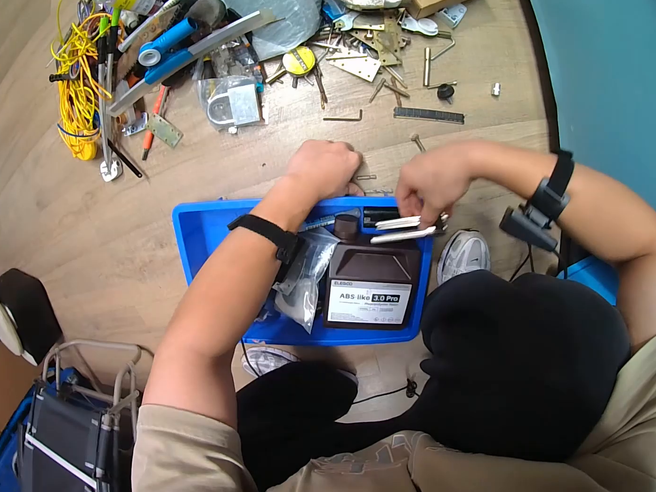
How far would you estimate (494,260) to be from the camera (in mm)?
558

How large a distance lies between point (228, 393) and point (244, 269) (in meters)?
0.13

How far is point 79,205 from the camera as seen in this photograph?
0.53 metres

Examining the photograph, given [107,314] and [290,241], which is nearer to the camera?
[290,241]

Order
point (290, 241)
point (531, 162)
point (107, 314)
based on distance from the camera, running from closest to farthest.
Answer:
point (531, 162), point (290, 241), point (107, 314)

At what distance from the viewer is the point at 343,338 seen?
0.56 metres

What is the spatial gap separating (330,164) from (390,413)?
761 millimetres

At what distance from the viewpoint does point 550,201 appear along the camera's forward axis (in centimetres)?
21.9

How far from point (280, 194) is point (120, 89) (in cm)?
39.7

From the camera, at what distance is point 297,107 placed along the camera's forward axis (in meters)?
0.45

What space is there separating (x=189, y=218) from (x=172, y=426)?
38.0cm

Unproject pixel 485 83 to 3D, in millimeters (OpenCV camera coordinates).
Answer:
(288, -297, 412)

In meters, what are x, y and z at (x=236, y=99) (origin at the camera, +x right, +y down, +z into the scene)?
(-0.150, -0.239, 0.414)

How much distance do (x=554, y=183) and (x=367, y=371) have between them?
623mm

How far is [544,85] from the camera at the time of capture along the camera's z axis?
0.39 metres

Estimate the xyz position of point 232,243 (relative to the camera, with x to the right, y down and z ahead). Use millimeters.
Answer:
(-103, -2, 300)

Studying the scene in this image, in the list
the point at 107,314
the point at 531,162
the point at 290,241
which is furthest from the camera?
the point at 107,314

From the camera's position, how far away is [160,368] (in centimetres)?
22.2

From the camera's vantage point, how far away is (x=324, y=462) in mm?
225

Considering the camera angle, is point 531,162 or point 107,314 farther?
point 107,314

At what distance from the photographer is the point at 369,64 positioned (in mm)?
402

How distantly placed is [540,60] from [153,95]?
2.537 feet

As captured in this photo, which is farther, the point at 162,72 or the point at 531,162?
the point at 162,72
